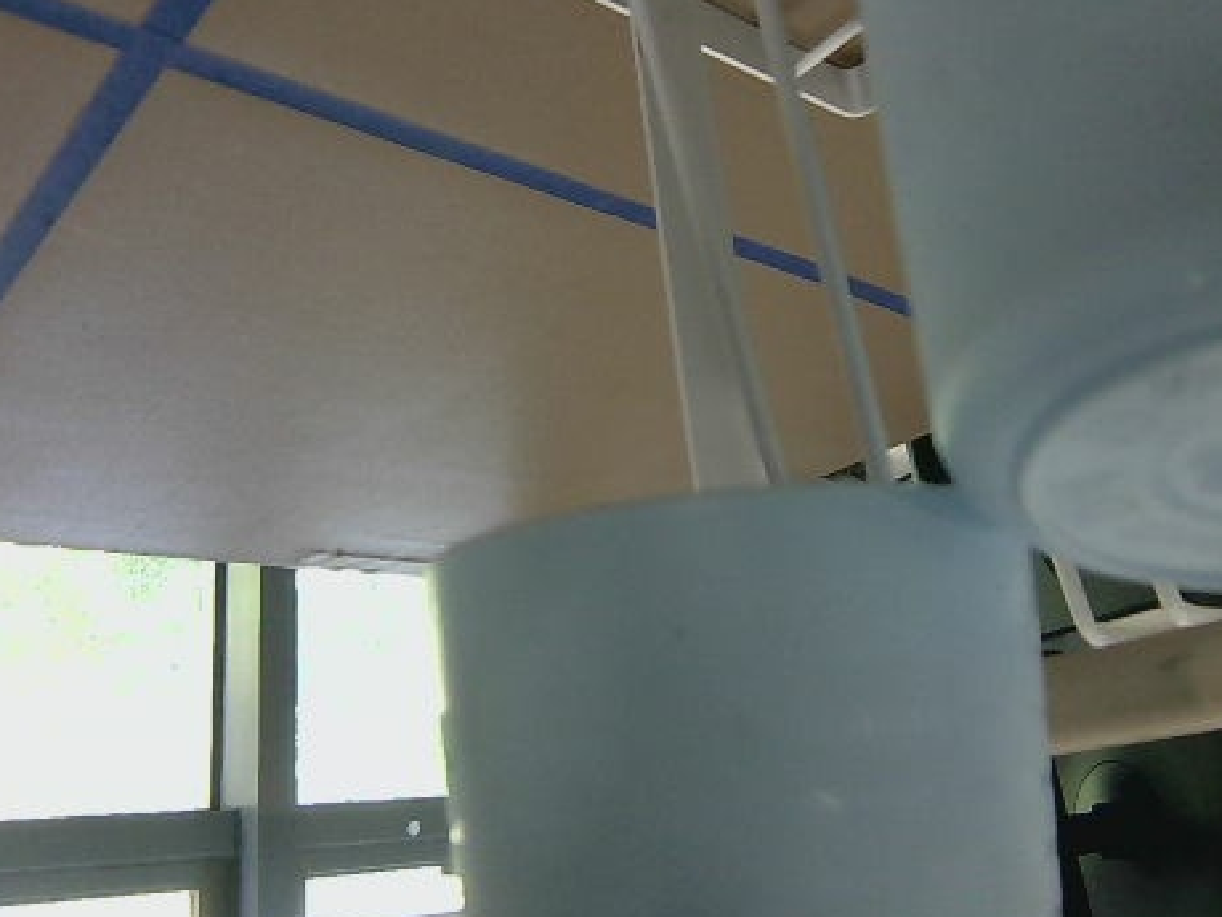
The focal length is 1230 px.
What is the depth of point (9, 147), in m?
0.305
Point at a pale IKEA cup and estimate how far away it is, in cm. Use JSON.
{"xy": [747, 716], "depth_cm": 11.1}
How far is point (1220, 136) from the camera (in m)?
0.084
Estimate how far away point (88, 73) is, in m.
0.283
